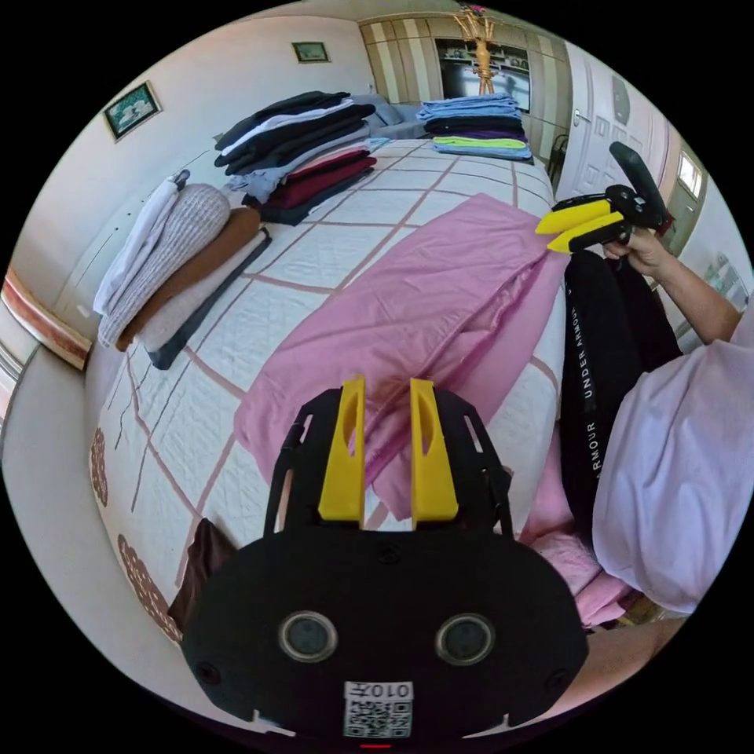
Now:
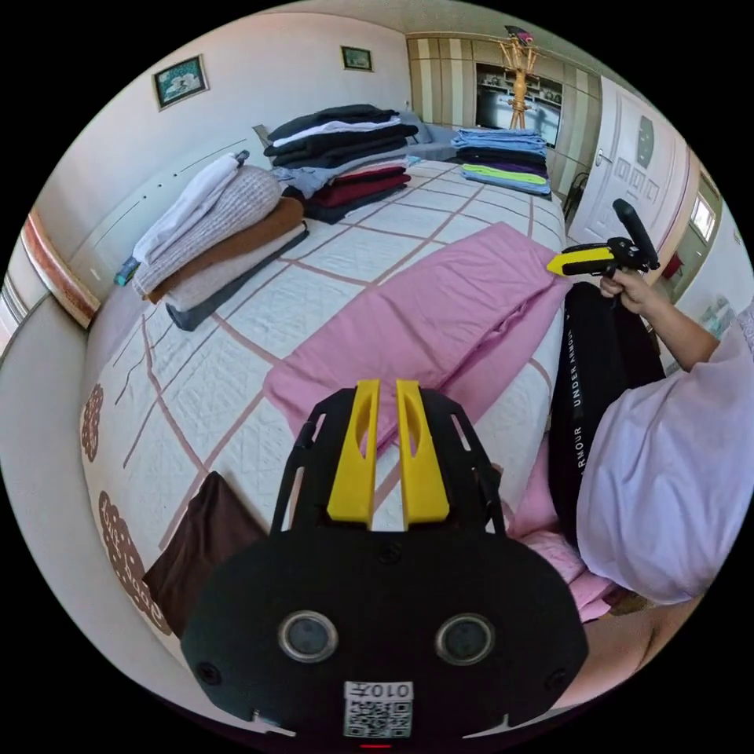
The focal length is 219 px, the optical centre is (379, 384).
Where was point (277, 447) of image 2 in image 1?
[255, 492]
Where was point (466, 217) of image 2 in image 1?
[442, 193]
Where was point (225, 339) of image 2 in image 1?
[197, 375]
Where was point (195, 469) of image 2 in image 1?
[190, 514]
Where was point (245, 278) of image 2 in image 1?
[209, 304]
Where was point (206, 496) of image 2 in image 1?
[202, 543]
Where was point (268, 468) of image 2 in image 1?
[250, 514]
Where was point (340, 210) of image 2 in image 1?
[301, 208]
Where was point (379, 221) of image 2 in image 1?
[345, 213]
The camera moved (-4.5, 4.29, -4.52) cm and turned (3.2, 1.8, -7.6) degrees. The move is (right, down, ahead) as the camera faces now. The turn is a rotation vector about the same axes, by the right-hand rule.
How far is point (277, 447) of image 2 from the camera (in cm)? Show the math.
In image 1: (255, 492)
Lens distortion: too large to triangulate
Depth by eye: about 26.2 cm
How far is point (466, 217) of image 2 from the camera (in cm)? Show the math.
In image 1: (442, 193)
Lens distortion: too large to triangulate
Depth by eye: about 48.5 cm
